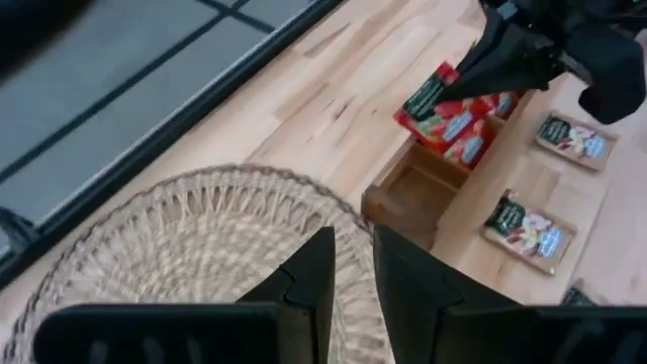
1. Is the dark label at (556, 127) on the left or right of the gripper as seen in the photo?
right
